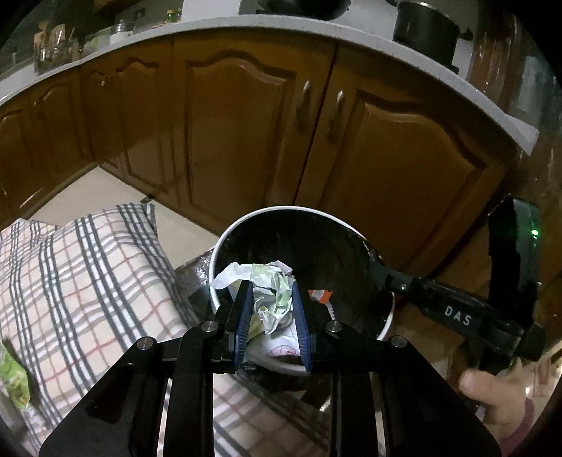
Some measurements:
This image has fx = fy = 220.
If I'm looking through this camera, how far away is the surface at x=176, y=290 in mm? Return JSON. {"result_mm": 215}
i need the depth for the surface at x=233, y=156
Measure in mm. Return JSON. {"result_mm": 575}
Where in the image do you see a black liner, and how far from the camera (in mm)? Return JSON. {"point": [227, 243], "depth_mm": 231}
